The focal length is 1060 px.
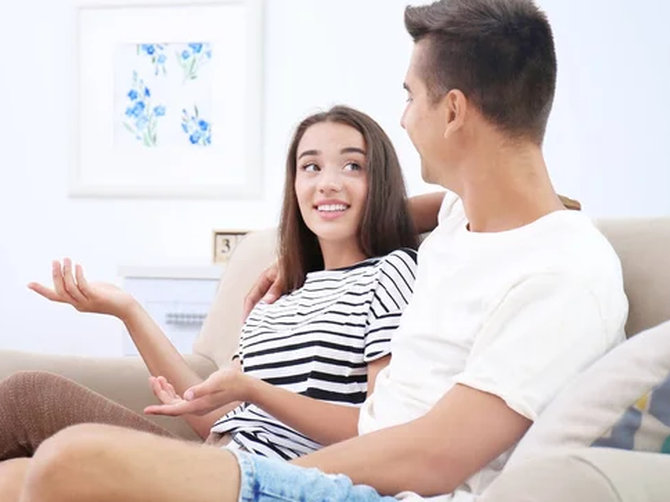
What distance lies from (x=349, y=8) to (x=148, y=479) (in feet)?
9.32

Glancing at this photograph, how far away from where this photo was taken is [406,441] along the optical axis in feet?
4.24

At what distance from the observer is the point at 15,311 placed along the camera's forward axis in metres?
3.96

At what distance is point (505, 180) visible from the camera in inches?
59.0

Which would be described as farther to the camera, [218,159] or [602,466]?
[218,159]

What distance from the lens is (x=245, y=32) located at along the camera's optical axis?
377 centimetres

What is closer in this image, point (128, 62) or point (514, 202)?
point (514, 202)

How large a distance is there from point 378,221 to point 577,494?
1039 mm

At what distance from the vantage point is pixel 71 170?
388 centimetres

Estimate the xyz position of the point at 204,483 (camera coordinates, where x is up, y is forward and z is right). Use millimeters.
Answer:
(-251, 1142, -141)

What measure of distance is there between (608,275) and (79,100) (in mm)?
2901

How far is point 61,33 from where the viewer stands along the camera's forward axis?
12.8ft

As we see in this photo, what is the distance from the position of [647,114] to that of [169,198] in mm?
1683

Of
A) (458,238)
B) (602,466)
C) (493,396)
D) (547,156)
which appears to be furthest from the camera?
(547,156)

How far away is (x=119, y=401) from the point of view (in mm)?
2145

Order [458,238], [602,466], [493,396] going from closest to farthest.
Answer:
[602,466] < [493,396] < [458,238]

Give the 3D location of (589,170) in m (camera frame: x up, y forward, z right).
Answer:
(0.27, 3.57, 0.85)

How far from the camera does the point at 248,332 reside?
201 centimetres

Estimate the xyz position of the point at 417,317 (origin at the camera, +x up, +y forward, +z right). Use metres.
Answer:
(-0.09, 1.52, 0.12)

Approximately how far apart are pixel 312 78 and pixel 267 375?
2.05 metres

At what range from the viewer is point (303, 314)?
76.4 inches

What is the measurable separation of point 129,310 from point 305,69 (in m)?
1.93
